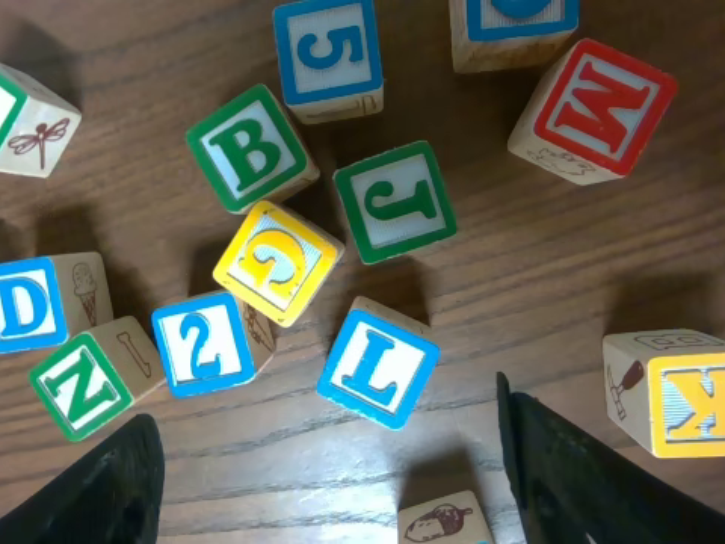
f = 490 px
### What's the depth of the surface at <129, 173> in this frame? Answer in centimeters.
18.0

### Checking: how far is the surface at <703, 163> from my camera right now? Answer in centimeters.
17.1

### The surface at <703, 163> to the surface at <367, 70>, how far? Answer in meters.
0.116

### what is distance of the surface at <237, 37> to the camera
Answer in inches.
6.8

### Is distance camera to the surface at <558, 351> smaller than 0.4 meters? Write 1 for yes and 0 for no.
1

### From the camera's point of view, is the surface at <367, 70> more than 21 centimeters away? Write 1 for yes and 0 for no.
0

